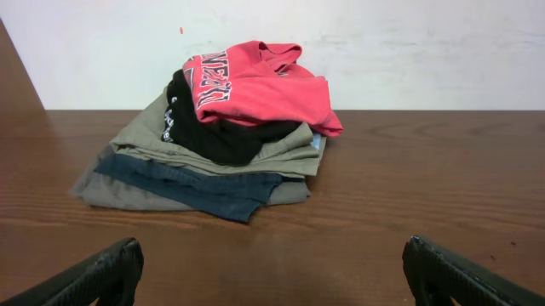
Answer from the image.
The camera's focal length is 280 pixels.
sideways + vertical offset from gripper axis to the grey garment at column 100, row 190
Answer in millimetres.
Move 213 mm left and 117 mm down.
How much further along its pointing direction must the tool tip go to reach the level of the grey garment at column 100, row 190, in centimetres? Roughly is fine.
Estimated 21 cm.
